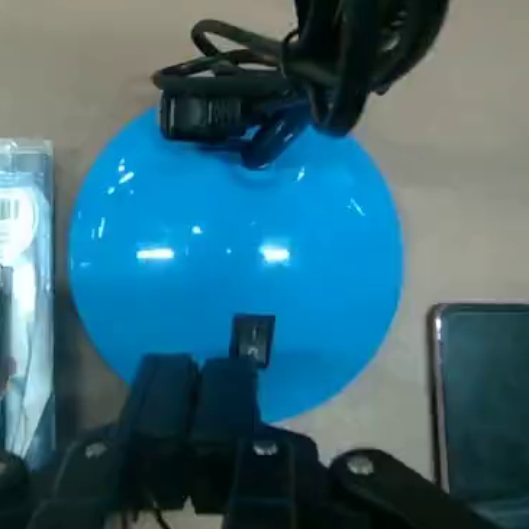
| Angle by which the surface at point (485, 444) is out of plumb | 88° |
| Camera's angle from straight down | 13° |
